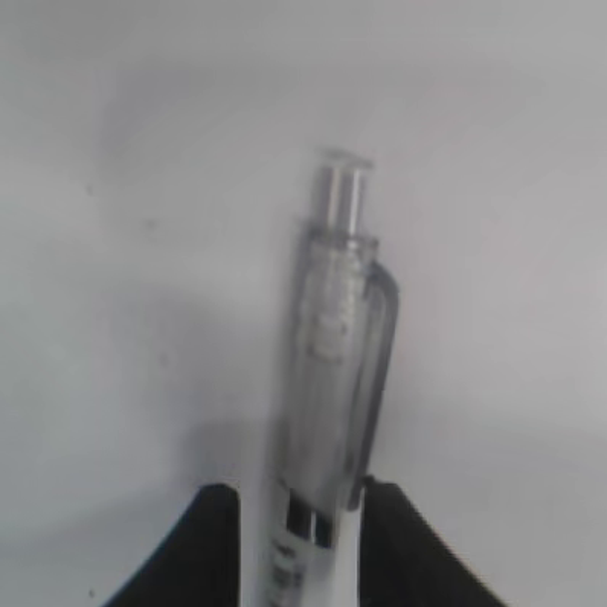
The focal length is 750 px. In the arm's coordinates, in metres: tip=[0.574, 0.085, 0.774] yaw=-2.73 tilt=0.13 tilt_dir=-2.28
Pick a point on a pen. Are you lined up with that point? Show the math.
Pen: pixel (327, 411)
Going straight down, the gripper lands at: (298, 521)
Offset right in the image: about 0.004 m
Offset up in the image: about 0.020 m
Image right, in the arm's axes = (cos(yaw), sin(yaw)) = (cos(-2.73), sin(-2.73)) = (-0.916, -0.400)
Image up, in the arm's axes = (-sin(yaw), cos(yaw)) = (0.400, -0.916)
Move = offset right * image right + offset up * image up = 0.004 * (-0.916, -0.400) + 0.020 * (0.400, -0.916) = (0.004, -0.020) m
Goal = tip + move = (0.574, 0.085) + (0.004, -0.020) = (0.578, 0.065) m
Distance to move = sqrt(0.004^2 + (-0.020)^2) = 0.02040 m
Lined up (within 0.02 m)? 0.02040 >= 0.02, so no
